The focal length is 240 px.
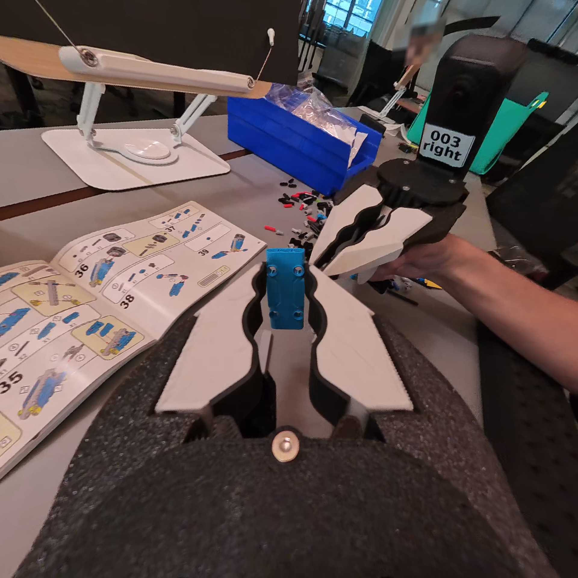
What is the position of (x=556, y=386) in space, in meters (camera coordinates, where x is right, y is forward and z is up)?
(0.321, 0.291, -0.117)

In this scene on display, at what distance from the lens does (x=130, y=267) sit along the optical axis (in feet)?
0.749

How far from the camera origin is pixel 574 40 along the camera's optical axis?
4.034m

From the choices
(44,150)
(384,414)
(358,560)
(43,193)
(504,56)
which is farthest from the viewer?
(44,150)

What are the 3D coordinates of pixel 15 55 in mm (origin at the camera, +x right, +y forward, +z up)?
(-216, 191, 184)

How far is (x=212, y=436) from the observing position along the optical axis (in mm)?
63

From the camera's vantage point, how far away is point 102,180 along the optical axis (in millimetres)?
315

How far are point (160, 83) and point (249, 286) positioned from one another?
0.295 m

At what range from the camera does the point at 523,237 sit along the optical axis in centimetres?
104.5

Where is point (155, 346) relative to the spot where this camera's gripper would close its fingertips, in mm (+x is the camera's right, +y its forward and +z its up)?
(-112, 51, -63)

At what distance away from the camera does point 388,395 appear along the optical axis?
66 millimetres

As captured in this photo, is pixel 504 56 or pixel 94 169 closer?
pixel 504 56

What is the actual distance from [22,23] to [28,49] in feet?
0.047

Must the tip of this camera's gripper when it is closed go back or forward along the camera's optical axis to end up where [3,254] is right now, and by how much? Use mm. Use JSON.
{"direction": "forward", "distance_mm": 62}

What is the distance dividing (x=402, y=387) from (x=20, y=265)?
286mm

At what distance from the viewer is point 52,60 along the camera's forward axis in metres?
0.205

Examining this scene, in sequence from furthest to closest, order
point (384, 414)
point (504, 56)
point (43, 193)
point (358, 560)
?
1. point (43, 193)
2. point (504, 56)
3. point (384, 414)
4. point (358, 560)

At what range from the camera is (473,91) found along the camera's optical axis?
0.517 feet

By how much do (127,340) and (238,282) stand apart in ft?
0.439

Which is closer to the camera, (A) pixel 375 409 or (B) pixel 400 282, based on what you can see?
(A) pixel 375 409

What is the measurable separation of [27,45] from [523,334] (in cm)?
55.1

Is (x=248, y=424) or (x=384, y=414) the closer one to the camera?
(x=384, y=414)

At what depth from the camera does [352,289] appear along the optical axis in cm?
32.6

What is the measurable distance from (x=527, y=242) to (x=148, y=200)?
1.393 meters

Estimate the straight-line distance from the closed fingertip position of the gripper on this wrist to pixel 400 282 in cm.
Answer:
27.5

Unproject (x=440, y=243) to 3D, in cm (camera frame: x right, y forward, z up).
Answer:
(15.7, 25.1, 4.7)

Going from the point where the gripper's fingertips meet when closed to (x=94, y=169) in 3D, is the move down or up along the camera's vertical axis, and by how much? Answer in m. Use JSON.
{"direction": "up", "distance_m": 0.144}
